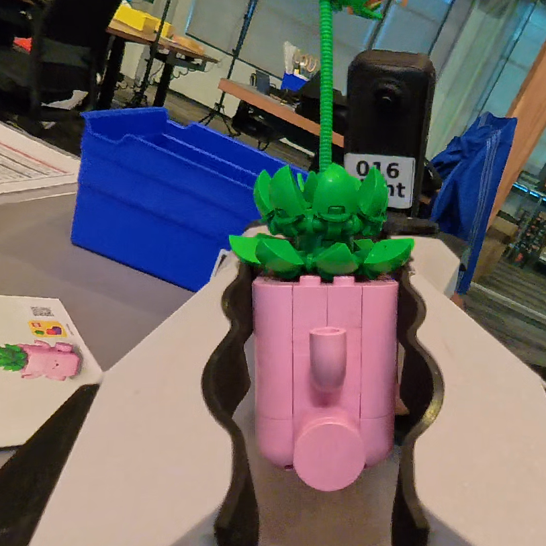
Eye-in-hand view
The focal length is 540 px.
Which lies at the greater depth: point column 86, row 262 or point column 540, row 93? Point column 540, row 93.
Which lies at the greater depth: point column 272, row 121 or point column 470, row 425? Point column 272, row 121.
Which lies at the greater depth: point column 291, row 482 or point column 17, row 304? Point column 17, row 304.
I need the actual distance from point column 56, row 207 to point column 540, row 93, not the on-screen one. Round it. 271 cm.
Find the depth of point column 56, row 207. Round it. 52 cm.
